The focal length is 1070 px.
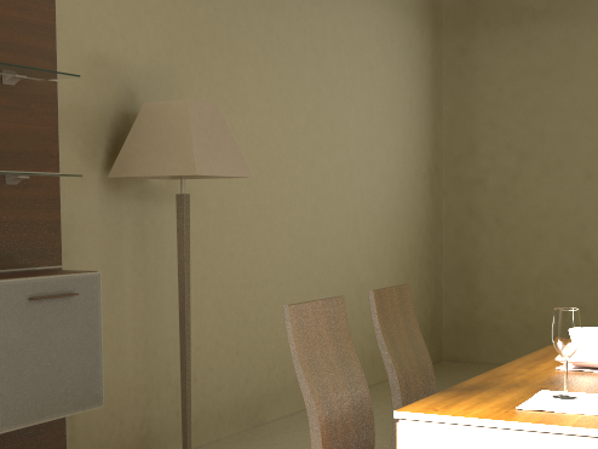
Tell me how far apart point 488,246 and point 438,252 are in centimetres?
41

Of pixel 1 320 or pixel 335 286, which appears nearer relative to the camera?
pixel 1 320

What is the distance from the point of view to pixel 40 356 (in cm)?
411

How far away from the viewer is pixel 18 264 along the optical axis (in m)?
4.49

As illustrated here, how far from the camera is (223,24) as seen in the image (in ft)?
19.6

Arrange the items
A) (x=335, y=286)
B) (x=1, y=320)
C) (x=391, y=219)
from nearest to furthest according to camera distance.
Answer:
(x=1, y=320)
(x=335, y=286)
(x=391, y=219)

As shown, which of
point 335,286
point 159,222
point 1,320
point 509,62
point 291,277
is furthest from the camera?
point 509,62

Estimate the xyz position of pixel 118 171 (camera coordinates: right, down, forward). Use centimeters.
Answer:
(-83, -24, 496)

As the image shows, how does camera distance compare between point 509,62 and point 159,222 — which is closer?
point 159,222

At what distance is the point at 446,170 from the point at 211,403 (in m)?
3.80

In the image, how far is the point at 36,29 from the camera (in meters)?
4.61

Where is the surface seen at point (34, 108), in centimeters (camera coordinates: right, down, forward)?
(-112, -49, 459)

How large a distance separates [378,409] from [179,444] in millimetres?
1675

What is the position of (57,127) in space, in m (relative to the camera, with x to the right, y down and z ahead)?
(-1.05, -0.42, 4.72)

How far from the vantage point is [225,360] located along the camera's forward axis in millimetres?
5989

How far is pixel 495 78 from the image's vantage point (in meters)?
8.73

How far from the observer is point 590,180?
837cm

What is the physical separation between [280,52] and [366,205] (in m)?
1.52

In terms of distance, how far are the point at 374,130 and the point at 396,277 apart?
1152mm

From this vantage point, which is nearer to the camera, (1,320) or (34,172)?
(1,320)

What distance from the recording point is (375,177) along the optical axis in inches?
306

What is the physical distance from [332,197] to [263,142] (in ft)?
3.14

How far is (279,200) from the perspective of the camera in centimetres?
652
